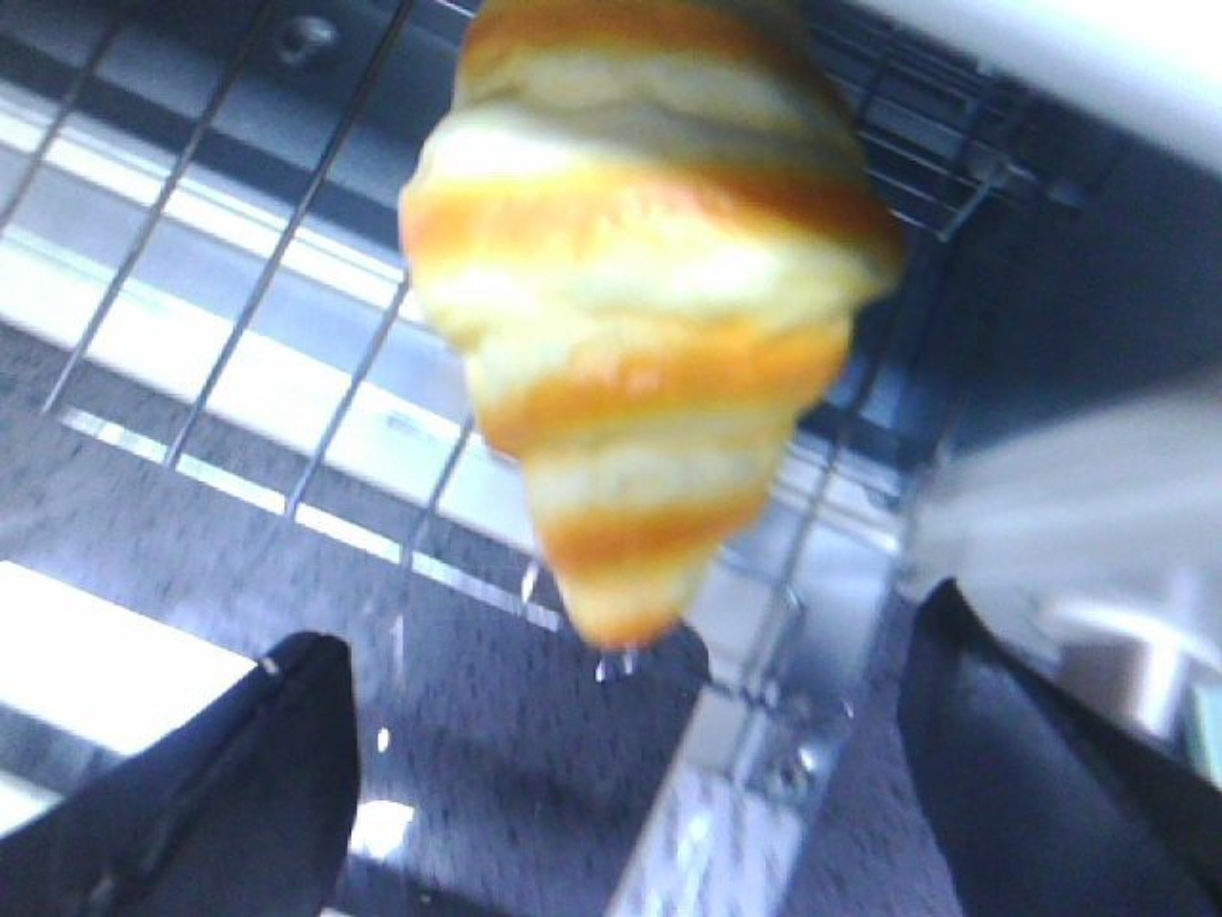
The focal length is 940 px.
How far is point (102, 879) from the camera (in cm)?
6.6
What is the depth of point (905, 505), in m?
0.22
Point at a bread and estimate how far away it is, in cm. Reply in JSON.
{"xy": [646, 230], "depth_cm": 13.8}
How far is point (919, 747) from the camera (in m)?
0.11
